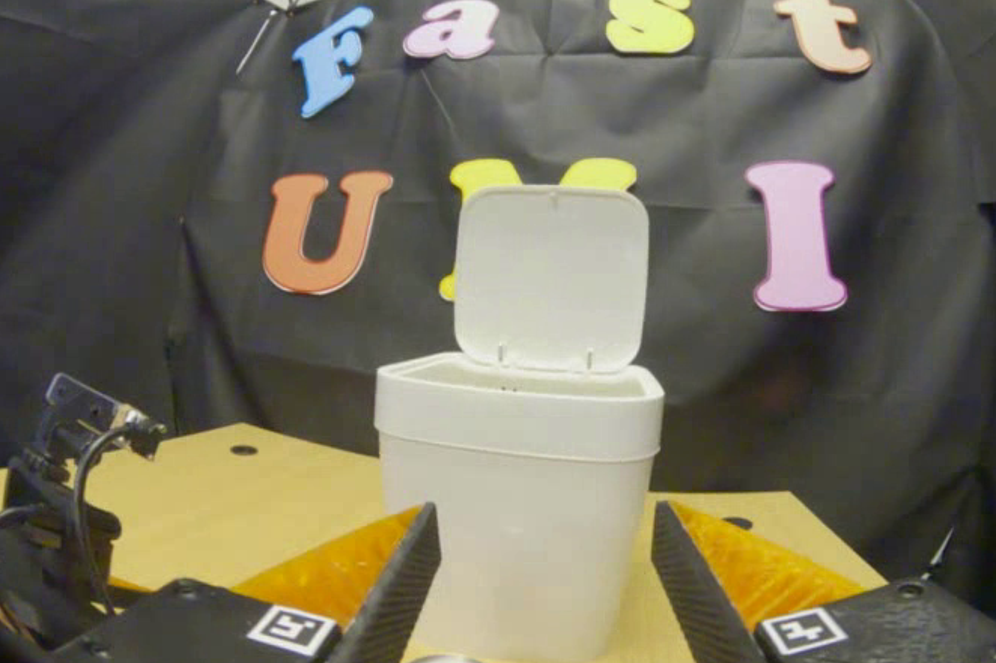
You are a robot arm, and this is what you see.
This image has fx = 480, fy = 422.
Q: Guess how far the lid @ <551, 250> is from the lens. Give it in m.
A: 0.470 meters
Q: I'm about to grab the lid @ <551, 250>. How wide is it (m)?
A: 0.191 meters
